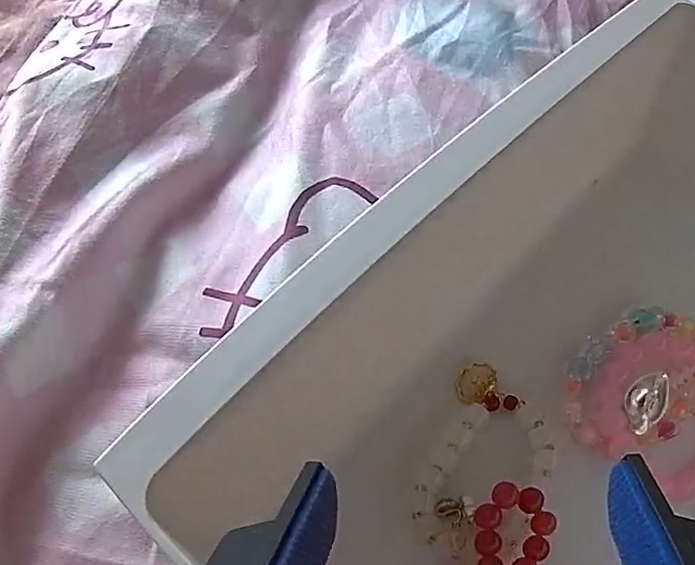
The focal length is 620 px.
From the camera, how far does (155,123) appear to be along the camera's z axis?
316 mm

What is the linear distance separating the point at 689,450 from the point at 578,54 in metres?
0.166

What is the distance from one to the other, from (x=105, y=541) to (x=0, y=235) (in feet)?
0.495

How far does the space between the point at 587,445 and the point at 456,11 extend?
27.1 centimetres

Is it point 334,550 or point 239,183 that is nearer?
point 334,550

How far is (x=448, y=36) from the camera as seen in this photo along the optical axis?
1.127 ft

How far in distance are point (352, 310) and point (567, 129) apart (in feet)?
0.369

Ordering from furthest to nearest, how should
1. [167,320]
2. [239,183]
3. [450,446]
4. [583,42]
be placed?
1. [239,183]
2. [167,320]
3. [450,446]
4. [583,42]

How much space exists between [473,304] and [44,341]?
187 millimetres

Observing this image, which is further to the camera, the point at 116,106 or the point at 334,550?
the point at 116,106

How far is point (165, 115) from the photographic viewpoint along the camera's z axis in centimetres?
31.9

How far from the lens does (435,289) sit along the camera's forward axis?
0.693 feet

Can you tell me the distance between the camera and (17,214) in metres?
0.274

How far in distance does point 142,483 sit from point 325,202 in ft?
0.560

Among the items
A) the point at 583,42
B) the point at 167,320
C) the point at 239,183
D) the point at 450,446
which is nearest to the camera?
the point at 583,42

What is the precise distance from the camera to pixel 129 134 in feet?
1.013

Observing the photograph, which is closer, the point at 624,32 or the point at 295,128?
the point at 624,32

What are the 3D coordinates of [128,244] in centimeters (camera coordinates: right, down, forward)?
(-10.3, -1.8, 27.8)

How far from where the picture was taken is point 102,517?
21.8cm

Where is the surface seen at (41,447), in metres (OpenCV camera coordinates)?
(-0.133, 0.066, 0.234)

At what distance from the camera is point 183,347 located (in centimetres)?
25.5

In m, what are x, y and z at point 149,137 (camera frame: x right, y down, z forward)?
(-0.107, -0.077, 0.312)

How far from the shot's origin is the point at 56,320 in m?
0.249
